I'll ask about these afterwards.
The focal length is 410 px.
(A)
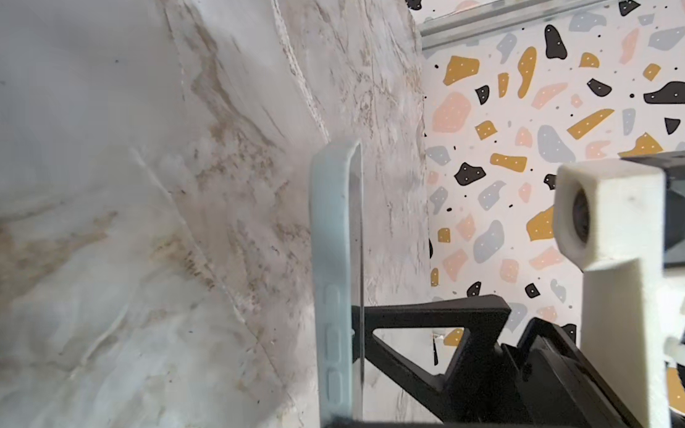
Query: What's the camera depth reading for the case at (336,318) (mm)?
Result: ~124 millimetres
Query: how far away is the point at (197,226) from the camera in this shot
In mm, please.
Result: ~179 millimetres
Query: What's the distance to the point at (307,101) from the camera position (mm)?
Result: ~281 millimetres
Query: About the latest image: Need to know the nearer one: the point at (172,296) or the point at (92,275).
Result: the point at (92,275)
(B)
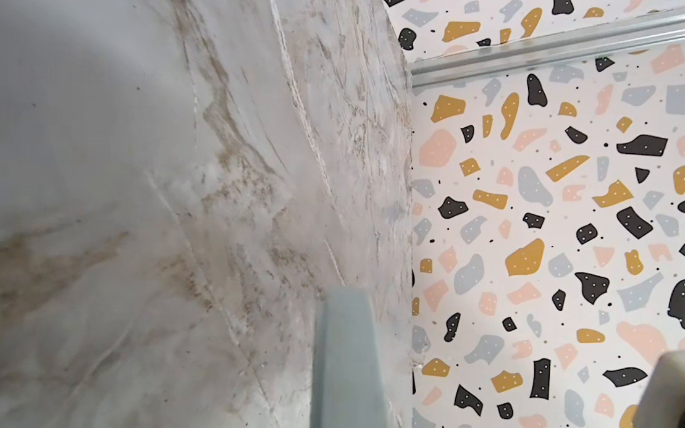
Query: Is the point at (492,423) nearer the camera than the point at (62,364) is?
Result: no
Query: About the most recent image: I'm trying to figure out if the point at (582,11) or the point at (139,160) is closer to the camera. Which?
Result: the point at (139,160)
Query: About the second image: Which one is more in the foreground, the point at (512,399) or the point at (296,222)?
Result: the point at (296,222)
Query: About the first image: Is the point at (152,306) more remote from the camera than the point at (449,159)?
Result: no
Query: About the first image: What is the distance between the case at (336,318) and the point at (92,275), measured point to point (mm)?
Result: ~79 millimetres
